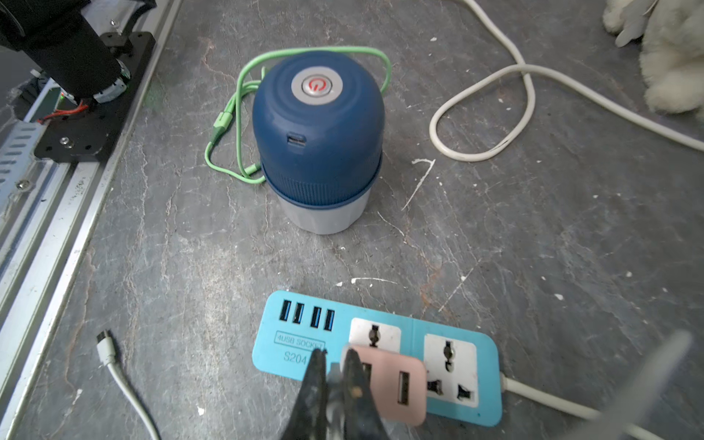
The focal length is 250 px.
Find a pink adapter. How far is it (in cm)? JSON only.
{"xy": [396, 384], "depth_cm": 12.3}
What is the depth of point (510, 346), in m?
0.190
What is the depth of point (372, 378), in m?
0.125
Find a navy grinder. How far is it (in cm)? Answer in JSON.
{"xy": [318, 140], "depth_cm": 13.2}
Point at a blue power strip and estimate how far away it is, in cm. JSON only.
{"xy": [274, 358], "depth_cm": 16.0}
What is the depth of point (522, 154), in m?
0.264
